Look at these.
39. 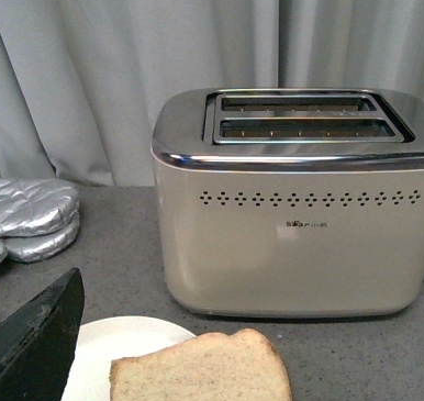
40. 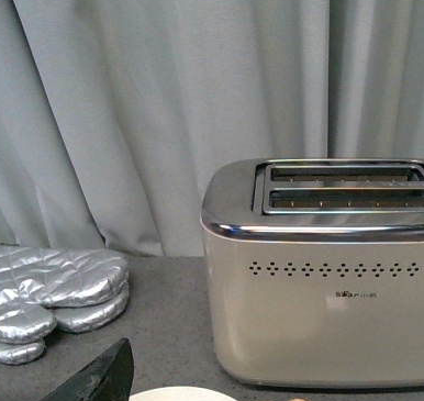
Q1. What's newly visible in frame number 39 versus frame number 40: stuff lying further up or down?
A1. Down.

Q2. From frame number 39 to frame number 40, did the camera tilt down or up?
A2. Up.

